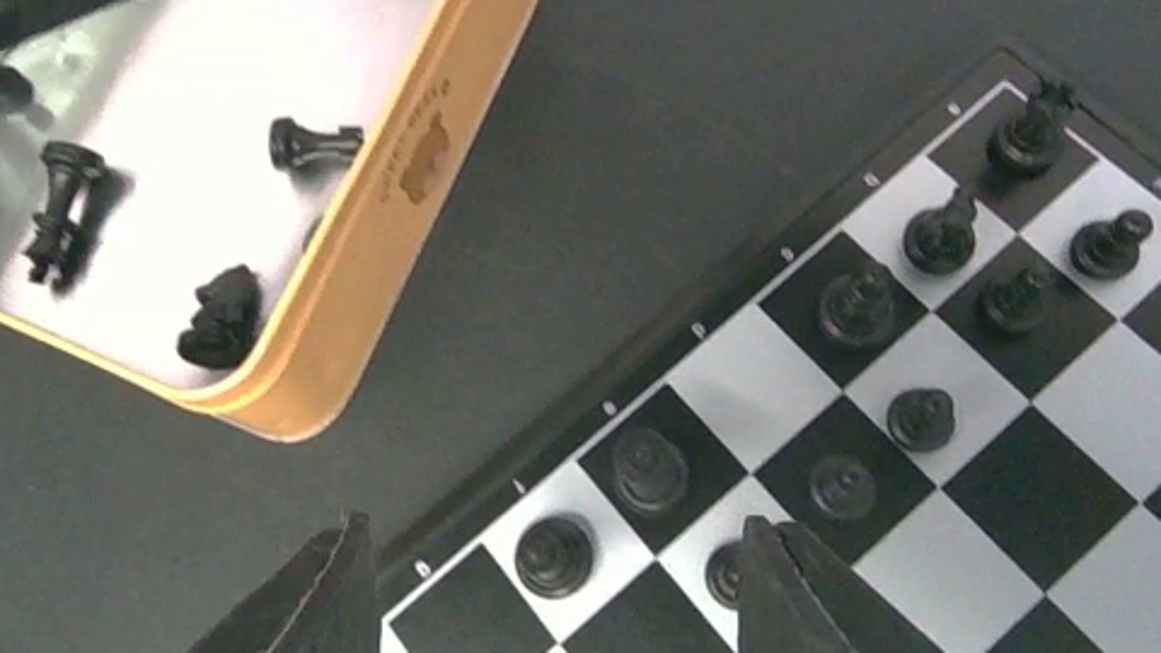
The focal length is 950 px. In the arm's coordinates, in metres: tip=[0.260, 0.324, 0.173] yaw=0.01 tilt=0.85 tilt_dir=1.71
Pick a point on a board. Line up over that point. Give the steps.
Board: at (1101, 547)
Going straight down, the gripper lands at: (644, 612)
Error right in the picture ≈ 0.106 m
Error up in the picture ≈ 0.013 m
Picture right, in the arm's axes = (cos(yaw), sin(yaw)) = (cos(0.01), sin(0.01)) = (1.000, 0.010)
Picture up, in the arm's axes = (-sin(yaw), cos(yaw)) = (-0.010, 1.000)
Move = error right × picture right + error up × picture up = 0.106 × (1.000, 0.010) + 0.013 × (-0.010, 1.000) = (0.106, 0.014) m
Goal = tip + move = (0.260, 0.324) + (0.106, 0.014) = (0.366, 0.338) m
Distance to move = √(0.106² + 0.014²) = 0.107 m
Lined up already (within 0.02 m)? 0.107 ≥ 0.02, so no
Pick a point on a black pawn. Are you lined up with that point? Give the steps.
Black pawn: at (1106, 245)
Going straight down, the gripper lands at: (644, 612)
Error right in the picture ≈ 0.118 m
Error up in the picture ≈ 0.084 m
Picture right, in the arm's axes = (cos(yaw), sin(yaw)) = (cos(0.01), sin(0.01)) = (1.000, 0.010)
Picture up, in the arm's axes = (-sin(yaw), cos(yaw)) = (-0.010, 1.000)
Move = error right × picture right + error up × picture up = 0.118 × (1.000, 0.010) + 0.084 × (-0.010, 1.000) = (0.117, 0.085) m
Goal = tip + move = (0.260, 0.324) + (0.117, 0.085) = (0.377, 0.409) m
Distance to move = √(0.117² + 0.085²) = 0.145 m
Lined up (within 0.02 m)? 0.145 ≥ 0.02, so no
